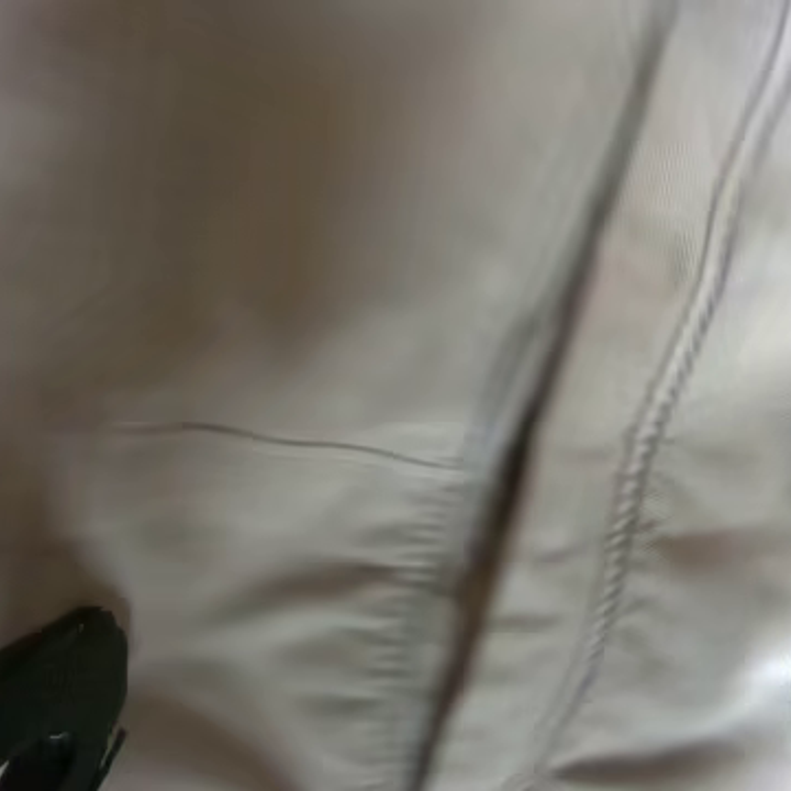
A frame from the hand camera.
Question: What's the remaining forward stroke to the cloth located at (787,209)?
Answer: 4.9 centimetres

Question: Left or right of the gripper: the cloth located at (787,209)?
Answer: Right

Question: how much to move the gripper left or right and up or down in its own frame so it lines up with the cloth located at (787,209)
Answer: Right by 5.4 centimetres; up by 4.8 centimetres

